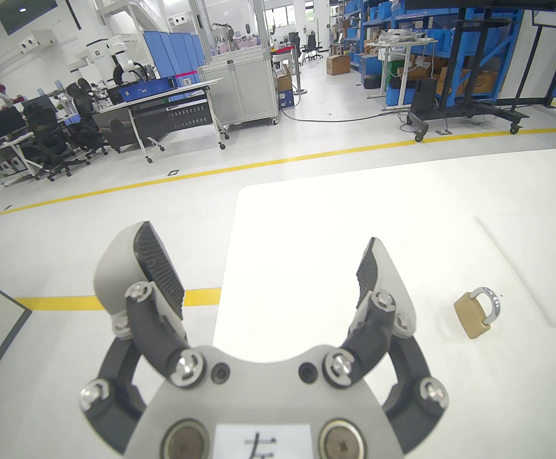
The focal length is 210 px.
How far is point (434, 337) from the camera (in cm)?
23.7
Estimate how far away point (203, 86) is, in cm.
214.3
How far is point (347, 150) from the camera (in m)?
2.00
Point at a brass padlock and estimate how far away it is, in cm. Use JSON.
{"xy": [471, 315], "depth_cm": 22.6}
